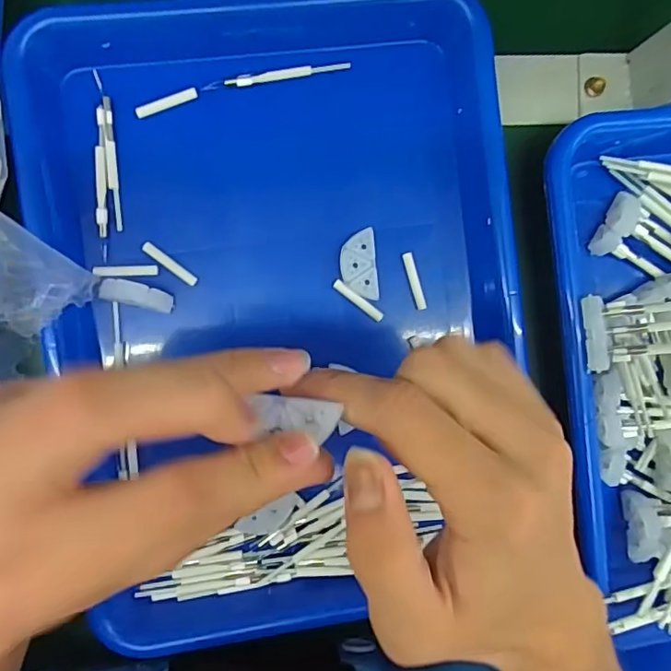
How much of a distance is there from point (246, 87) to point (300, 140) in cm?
3.9

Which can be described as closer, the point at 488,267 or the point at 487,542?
the point at 487,542

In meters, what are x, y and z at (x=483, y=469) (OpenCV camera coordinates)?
(0.045, 0.040, 0.163)

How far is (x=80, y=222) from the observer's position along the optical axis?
0.955ft

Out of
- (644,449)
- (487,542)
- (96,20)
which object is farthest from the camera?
(644,449)

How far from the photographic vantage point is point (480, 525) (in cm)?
16.2

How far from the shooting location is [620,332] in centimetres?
28.5

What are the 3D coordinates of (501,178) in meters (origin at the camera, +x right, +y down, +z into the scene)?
(0.089, -0.084, 0.289)

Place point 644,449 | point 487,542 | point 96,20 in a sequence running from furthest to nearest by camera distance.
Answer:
point 644,449, point 96,20, point 487,542

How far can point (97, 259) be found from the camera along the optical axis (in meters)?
0.294

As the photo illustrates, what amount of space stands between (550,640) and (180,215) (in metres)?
0.266

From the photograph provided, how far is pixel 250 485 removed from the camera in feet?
0.489

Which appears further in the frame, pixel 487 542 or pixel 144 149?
pixel 144 149

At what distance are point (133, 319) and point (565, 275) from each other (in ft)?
0.783

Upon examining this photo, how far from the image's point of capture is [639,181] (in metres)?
0.312

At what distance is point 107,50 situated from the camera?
11.09 inches

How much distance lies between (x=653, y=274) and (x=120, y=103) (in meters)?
0.315

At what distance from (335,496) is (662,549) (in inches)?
7.22

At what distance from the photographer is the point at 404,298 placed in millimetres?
313

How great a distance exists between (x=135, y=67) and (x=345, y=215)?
136 millimetres

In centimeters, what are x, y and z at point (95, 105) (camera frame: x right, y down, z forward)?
(-12.7, -12.2, 28.7)

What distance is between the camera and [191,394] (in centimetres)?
12.9

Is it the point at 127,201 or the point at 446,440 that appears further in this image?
the point at 127,201
